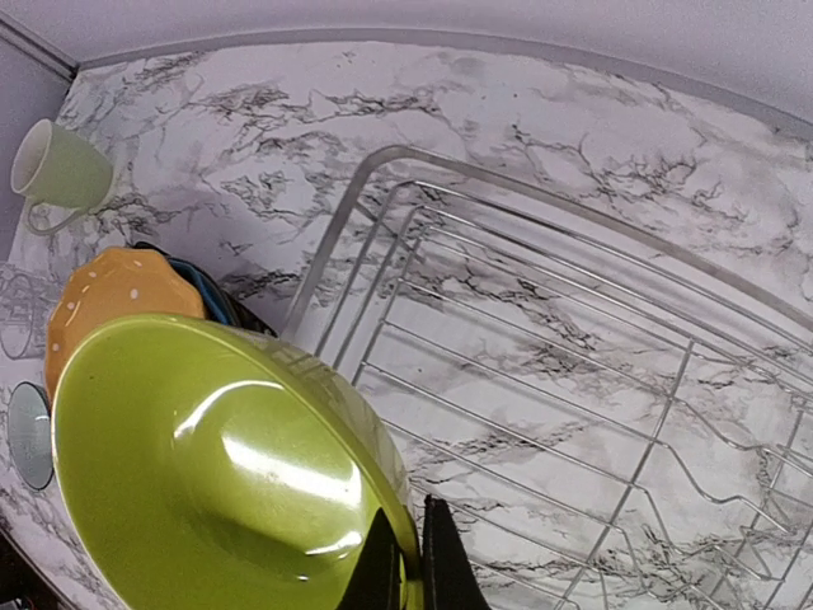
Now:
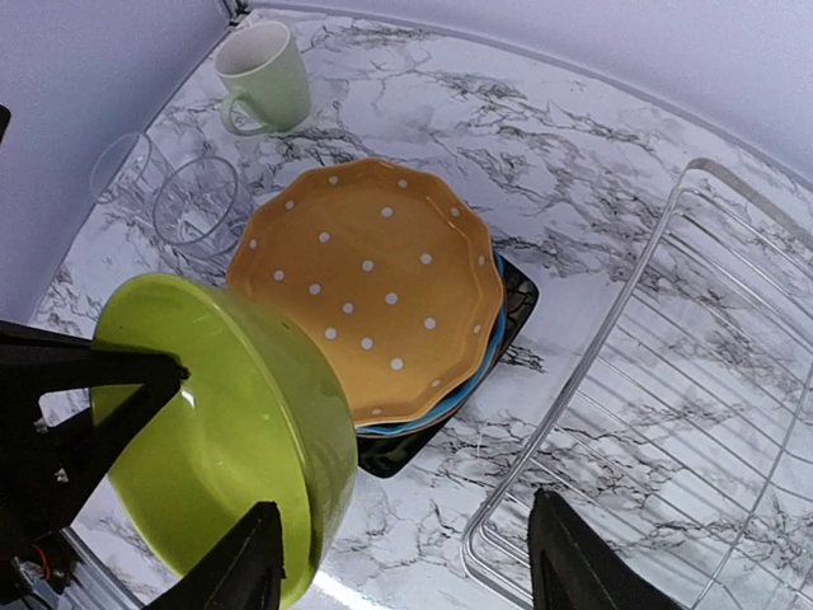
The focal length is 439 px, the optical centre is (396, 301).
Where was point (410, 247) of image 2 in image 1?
hidden
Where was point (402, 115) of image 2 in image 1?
[176, 160]
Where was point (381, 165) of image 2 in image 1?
[118, 253]
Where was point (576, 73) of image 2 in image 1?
[349, 40]
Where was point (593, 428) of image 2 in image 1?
hidden
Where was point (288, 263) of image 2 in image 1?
hidden
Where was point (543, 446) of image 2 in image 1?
hidden
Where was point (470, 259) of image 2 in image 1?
hidden
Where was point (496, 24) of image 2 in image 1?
[260, 18]
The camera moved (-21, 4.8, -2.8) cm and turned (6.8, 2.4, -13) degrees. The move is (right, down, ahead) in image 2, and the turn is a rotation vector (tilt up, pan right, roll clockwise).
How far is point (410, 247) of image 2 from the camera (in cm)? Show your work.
Same point in image 1: hidden, so can't triangulate
Depth by eye ≈ 31.7 cm
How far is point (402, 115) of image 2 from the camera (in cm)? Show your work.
Same point in image 1: (176, 160)
Lens distortion: too large to triangulate
Depth by eye ≈ 42.3 cm
